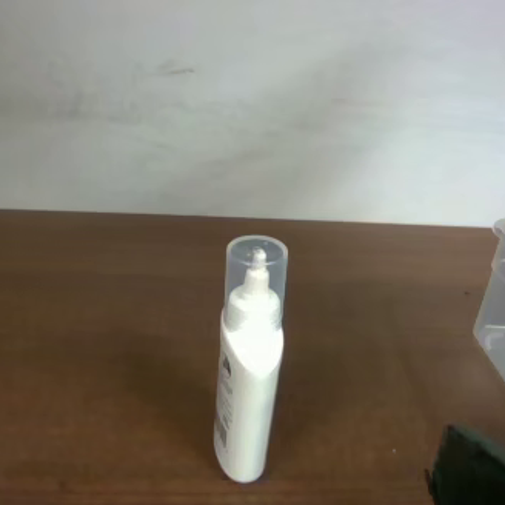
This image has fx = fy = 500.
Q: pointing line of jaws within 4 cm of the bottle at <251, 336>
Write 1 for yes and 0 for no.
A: 0
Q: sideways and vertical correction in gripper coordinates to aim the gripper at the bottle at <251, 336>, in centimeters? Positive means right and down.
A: [2.7, 6.1]
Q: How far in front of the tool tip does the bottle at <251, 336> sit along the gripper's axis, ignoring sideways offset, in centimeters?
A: 13.7
